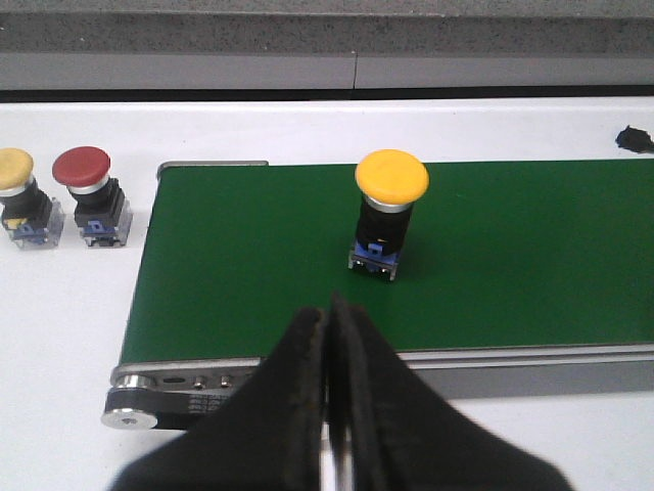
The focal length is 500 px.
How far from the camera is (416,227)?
0.336 metres

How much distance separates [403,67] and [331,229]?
0.836 ft

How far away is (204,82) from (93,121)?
11.3 centimetres

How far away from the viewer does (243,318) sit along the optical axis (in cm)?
28.8

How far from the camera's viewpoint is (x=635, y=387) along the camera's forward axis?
1.111 feet

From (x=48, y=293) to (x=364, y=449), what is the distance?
37.2cm

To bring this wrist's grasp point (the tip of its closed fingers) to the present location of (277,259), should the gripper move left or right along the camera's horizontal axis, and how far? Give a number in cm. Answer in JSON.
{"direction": "left", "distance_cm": 3.1}

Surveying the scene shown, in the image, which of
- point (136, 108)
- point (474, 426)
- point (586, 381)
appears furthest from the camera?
point (136, 108)

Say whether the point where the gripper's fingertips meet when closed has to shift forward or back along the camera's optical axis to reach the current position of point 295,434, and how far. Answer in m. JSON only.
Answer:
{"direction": "back", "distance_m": 0.054}

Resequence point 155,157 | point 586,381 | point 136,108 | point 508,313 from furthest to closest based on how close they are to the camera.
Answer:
point 136,108, point 155,157, point 586,381, point 508,313

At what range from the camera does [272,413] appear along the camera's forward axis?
6.8cm

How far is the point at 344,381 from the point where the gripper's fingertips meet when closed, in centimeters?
2.6

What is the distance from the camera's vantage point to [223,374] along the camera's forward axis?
0.271 metres

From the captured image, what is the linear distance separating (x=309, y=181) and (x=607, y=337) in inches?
8.22

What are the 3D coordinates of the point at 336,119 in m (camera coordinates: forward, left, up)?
(0.512, -0.009, 0.107)

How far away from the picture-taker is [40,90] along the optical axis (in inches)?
20.03

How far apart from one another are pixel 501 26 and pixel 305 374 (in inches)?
18.61

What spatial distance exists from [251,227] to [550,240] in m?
0.196

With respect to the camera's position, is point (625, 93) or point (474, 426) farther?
point (625, 93)

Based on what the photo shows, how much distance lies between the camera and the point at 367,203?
0.263 metres

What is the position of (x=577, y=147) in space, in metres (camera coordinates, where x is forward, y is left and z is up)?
(0.497, -0.245, 0.075)

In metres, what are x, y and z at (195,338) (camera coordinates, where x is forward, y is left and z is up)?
(0.278, 0.073, -0.062)

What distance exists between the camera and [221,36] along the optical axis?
0.464 m

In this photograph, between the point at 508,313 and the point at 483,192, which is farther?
the point at 483,192

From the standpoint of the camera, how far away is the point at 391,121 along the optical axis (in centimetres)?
51.3

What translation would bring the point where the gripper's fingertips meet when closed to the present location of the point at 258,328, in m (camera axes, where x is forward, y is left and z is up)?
(0.167, 0.039, -0.025)

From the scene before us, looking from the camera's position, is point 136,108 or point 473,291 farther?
point 136,108
